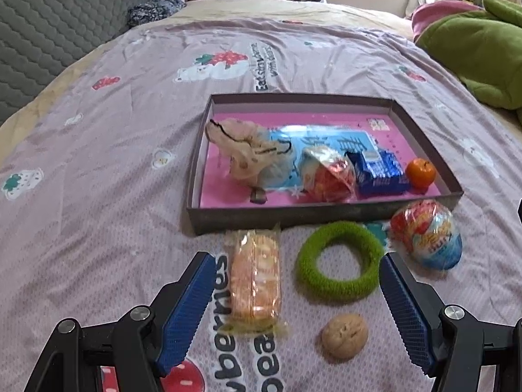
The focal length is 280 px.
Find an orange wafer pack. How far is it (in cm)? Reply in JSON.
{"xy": [255, 274], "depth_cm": 20.4}
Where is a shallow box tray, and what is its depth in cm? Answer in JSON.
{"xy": [317, 216], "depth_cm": 26.1}
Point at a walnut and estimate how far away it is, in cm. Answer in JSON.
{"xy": [345, 336], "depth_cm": 16.8}
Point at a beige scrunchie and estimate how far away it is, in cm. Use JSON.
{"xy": [243, 143], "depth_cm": 26.1}
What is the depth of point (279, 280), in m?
0.20
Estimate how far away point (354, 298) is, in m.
0.21
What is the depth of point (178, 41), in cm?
63.0
